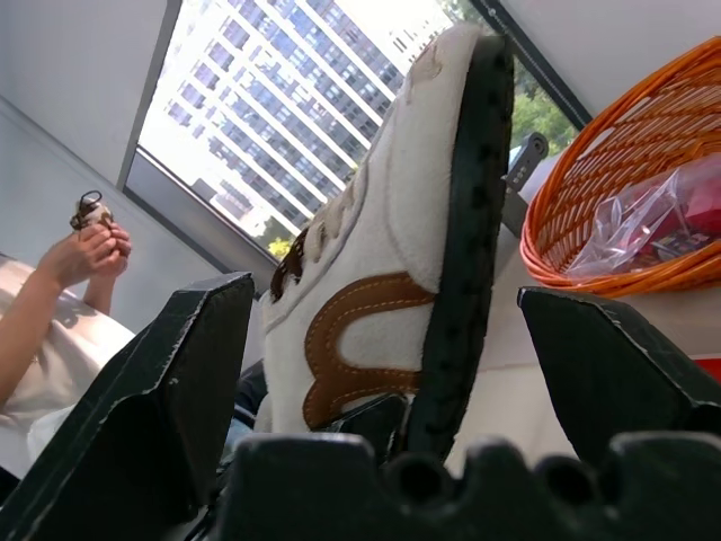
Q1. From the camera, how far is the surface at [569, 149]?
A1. 459 millimeters

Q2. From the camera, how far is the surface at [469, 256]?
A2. 112 millimeters

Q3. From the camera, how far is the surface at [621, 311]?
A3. 75 millimeters

